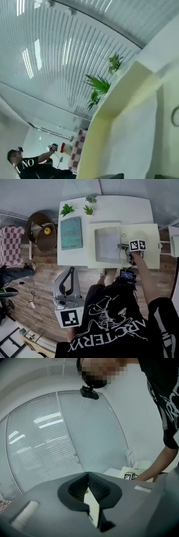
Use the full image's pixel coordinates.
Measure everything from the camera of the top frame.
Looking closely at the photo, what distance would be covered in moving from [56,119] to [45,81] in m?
1.05

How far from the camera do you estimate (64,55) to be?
2.243 feet

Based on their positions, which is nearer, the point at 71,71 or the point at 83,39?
the point at 83,39

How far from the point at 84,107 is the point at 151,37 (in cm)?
88.8

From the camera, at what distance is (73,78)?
0.82 meters

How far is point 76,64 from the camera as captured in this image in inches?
27.83

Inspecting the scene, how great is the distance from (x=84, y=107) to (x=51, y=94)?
36.0 centimetres

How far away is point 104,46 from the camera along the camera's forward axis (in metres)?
0.54

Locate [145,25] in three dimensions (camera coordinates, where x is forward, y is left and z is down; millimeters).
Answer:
(393, -197, -277)

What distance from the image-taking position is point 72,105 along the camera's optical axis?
120.6 centimetres

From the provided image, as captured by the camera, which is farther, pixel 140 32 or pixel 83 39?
pixel 83 39

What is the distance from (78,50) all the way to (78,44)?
1.70 inches

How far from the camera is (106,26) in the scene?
0.45 m

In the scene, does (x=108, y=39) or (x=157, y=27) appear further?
(x=108, y=39)

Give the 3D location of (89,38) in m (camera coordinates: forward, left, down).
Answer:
(0.539, 0.012, -0.242)

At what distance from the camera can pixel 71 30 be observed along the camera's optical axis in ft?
1.77

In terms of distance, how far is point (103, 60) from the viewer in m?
0.60
